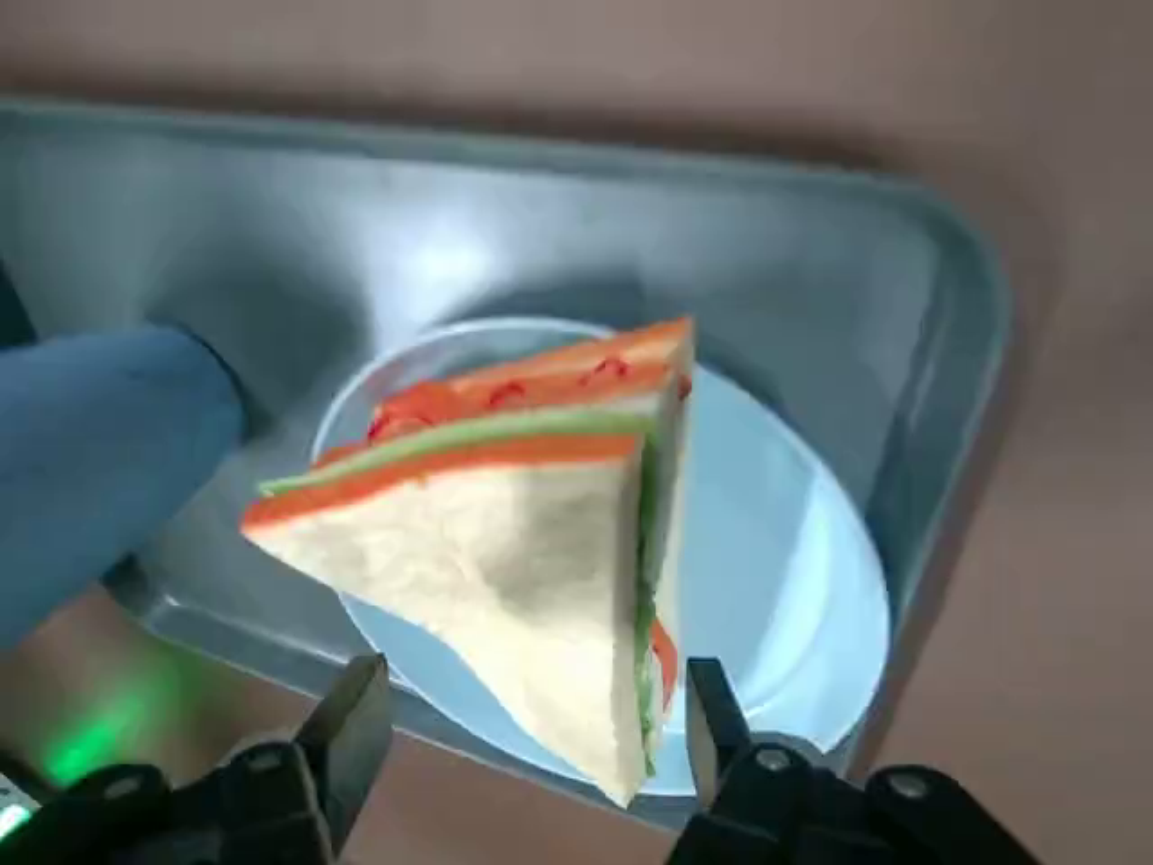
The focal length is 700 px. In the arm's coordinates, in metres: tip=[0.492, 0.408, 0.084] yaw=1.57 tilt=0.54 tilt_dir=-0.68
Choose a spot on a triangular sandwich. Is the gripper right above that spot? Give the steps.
Triangular sandwich: at (505, 539)
Where the gripper would land: (560, 641)
Offset right in the image: about -0.010 m
Offset up in the image: about 0.032 m
Image right, in the arm's axes = (cos(yaw), sin(yaw)) = (cos(1.57), sin(1.57)) = (0.001, 1.000)
Image up, in the arm's axes = (-sin(yaw), cos(yaw)) = (-1.000, 0.001)
Move = offset right * image right + offset up * image up = -0.010 * (0.001, 1.000) + 0.032 * (-1.000, 0.001) = (-0.032, -0.010) m
Goal = tip + move = (0.492, 0.408) + (-0.032, -0.010) = (0.460, 0.398) m
Length of the move = sqrt((-0.032)^2 + (-0.010)^2) = 0.034 m
Lined up (within 0.02 m)? 0.034 >= 0.02, so no
